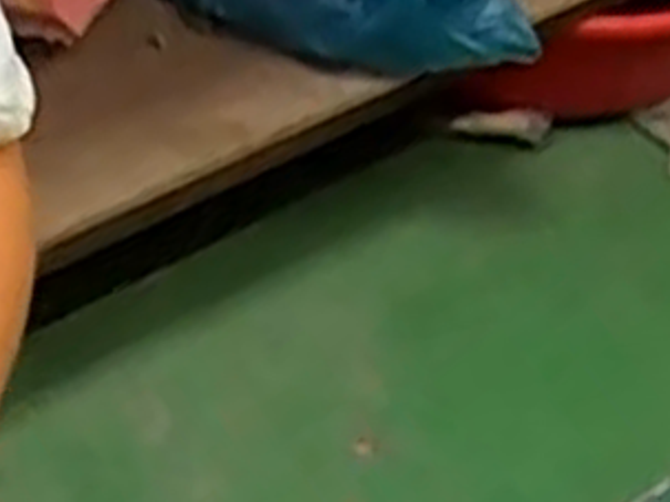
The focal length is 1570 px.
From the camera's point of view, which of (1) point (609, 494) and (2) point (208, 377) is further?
(2) point (208, 377)

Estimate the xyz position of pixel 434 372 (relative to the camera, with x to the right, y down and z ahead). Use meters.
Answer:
(0.083, 0.102, 1.318)

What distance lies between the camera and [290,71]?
1.19 m

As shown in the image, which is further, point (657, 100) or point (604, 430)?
point (657, 100)

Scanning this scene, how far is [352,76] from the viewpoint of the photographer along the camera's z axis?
3.893 ft

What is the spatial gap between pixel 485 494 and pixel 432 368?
0.14 m

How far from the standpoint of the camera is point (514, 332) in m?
1.33

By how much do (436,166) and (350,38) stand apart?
290mm

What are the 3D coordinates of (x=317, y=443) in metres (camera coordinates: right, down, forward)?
(-0.014, 0.156, 1.273)

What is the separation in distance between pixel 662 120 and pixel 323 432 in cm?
46.8

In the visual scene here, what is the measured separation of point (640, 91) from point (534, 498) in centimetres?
46.9

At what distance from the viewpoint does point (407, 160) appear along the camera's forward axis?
1460 millimetres

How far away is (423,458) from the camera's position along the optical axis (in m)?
1.25

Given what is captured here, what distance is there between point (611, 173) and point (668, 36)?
15.8 centimetres

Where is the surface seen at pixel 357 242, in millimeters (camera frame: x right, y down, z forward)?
(20, -8, 1429)

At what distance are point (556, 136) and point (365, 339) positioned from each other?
0.884 feet

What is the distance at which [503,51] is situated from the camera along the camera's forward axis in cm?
116.5

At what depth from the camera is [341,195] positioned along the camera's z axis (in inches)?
57.24

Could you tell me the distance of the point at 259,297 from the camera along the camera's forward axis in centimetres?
140.4

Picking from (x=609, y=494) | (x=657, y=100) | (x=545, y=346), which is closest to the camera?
(x=609, y=494)

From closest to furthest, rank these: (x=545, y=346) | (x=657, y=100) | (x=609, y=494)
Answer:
1. (x=609, y=494)
2. (x=545, y=346)
3. (x=657, y=100)

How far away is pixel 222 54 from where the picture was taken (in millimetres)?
1203

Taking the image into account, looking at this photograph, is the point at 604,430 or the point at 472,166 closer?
the point at 604,430
